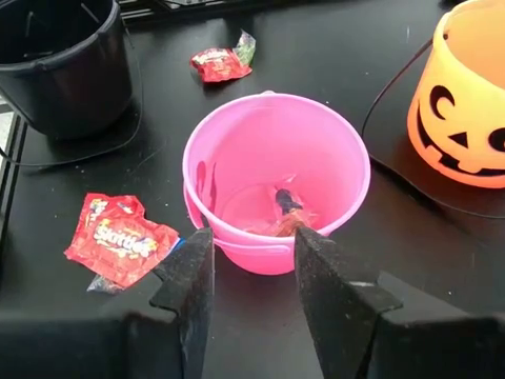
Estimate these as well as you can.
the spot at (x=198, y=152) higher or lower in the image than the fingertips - Higher.
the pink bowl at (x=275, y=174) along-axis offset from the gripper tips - 255 millimeters.
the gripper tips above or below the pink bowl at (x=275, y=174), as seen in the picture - Below.
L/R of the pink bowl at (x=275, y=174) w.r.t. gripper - Right.
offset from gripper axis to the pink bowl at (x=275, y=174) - 45 millimeters right and 61 millimeters down.
